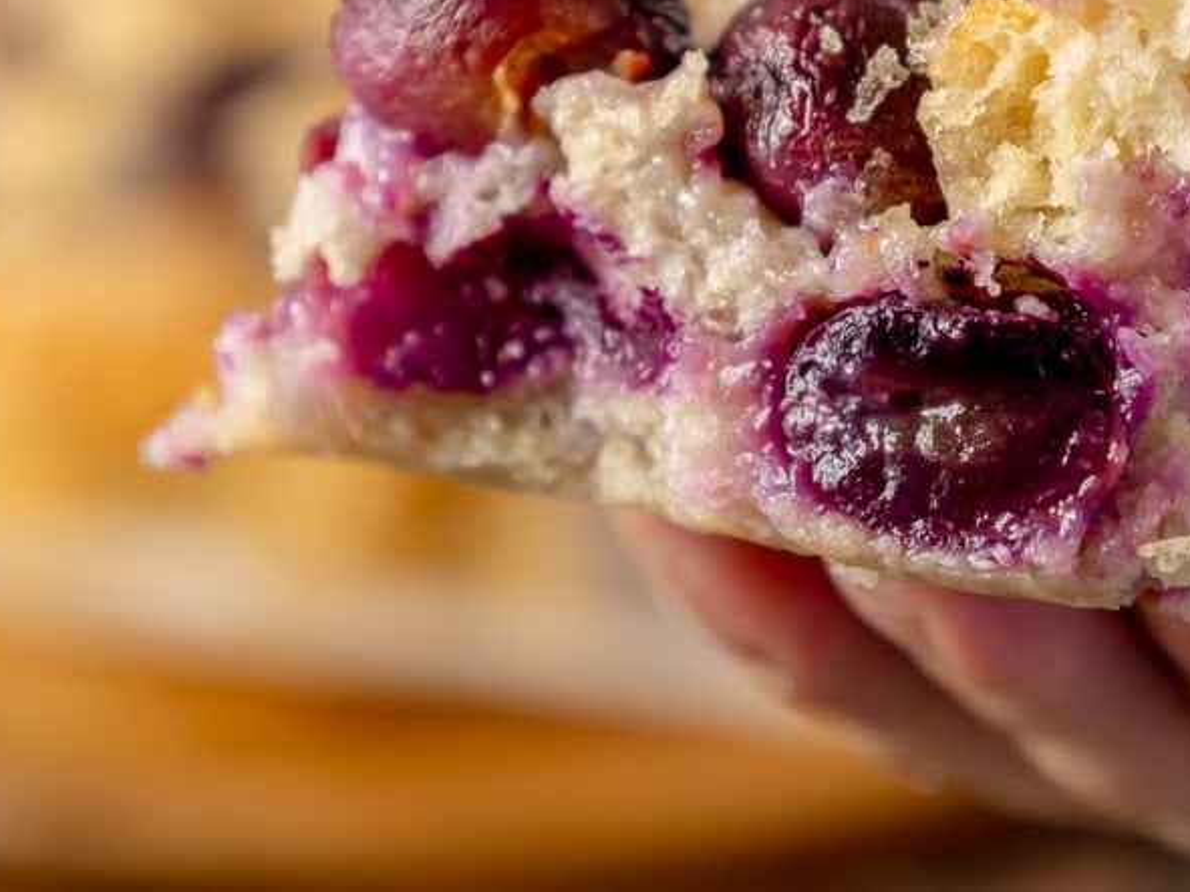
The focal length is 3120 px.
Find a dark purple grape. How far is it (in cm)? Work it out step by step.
Location: (955, 417)
Endpoints: (778, 409), (1128, 429)
Size in pixels = √((1128 − 778)² + (429 − 409)²) = 351 px
Physical size ≈ 2.0 cm
Distance from the camera = focal length × physical size / size in pixels = 3120 × 2.0 / 351 = 17.8 cm
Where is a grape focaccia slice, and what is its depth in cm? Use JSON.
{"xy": [911, 250], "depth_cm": 17.9}
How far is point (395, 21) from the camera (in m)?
0.188
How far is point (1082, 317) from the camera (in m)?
0.179
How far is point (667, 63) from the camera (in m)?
0.191
